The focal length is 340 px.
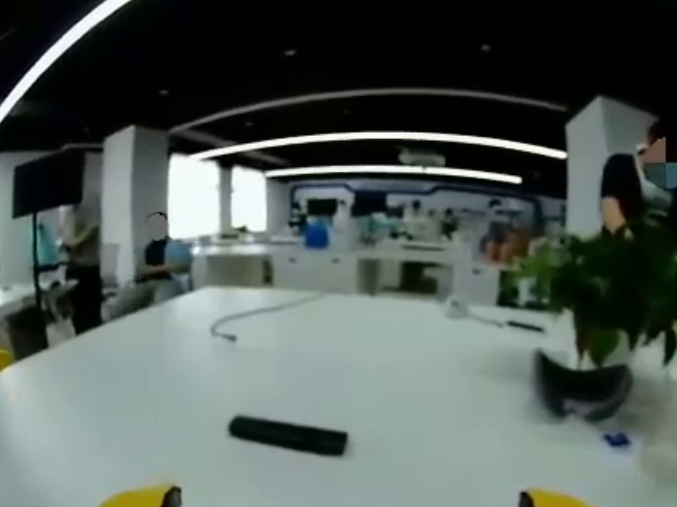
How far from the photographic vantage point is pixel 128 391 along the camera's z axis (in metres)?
0.450

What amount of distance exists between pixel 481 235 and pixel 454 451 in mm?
3086

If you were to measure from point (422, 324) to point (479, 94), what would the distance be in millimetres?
3279

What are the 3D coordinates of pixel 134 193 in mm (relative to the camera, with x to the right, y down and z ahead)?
(-2430, -858, 3553)

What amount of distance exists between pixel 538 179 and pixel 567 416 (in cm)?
609.8

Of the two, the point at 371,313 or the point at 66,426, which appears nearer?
the point at 66,426

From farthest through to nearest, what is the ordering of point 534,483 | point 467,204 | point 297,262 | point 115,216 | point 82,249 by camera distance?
point 467,204, point 115,216, point 297,262, point 82,249, point 534,483

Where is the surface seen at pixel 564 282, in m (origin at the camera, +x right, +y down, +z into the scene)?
(0.365, 0.028, 0.462)

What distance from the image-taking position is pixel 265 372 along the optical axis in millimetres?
549

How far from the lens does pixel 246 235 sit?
5.466m

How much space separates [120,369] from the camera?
533 millimetres

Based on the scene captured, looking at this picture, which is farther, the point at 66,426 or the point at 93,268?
the point at 93,268

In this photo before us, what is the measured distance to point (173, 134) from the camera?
435.5 cm

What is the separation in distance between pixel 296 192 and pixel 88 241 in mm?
4256

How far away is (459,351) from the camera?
0.655 metres

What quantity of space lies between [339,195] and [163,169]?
9.894ft

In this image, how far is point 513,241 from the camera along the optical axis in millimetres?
2602

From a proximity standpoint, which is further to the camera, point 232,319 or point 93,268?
point 93,268

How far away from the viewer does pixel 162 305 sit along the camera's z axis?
107.0 cm

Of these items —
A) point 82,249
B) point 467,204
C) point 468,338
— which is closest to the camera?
point 468,338

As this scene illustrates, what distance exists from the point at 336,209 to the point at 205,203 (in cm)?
225.6

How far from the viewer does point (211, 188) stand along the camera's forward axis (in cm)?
572.9

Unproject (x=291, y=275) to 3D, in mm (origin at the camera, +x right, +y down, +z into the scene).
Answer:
(-425, 191, 3049)
